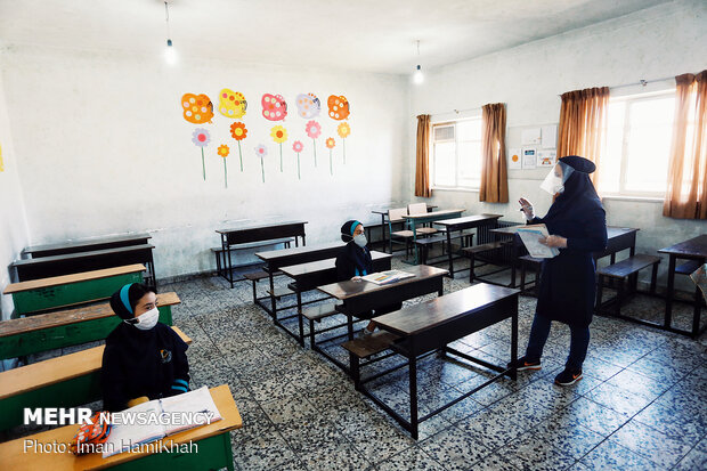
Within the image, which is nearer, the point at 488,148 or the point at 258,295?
the point at 258,295

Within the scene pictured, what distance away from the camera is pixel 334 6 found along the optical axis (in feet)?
13.5

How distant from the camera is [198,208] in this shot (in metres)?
6.08

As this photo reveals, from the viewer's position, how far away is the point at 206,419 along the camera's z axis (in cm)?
149

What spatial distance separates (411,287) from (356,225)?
69 centimetres

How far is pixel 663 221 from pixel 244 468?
512cm

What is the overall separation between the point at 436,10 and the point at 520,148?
259 centimetres

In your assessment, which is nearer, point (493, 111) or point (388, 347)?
point (388, 347)

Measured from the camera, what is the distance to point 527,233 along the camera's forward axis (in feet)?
8.86

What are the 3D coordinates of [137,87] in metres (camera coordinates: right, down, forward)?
(-3.00, -2.06, 5.47)

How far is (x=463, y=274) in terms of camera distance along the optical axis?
582 cm

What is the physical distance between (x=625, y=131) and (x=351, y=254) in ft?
13.1

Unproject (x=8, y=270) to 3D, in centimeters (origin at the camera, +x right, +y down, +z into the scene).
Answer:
(-339, 35, 387)

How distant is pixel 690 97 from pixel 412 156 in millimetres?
4546

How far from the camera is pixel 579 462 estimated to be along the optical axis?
2.05 m

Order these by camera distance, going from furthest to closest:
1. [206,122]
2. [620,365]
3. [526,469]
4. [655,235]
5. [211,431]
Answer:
[206,122], [655,235], [620,365], [526,469], [211,431]

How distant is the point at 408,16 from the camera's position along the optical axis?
4.52 metres

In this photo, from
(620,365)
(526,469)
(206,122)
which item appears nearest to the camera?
(526,469)

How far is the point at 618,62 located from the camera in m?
4.79

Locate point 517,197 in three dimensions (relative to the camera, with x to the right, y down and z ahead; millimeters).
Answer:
(2556, -588, 6145)

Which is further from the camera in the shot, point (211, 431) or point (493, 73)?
point (493, 73)

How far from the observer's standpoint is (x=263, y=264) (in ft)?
21.8

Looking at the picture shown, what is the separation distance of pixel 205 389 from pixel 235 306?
3.22 meters
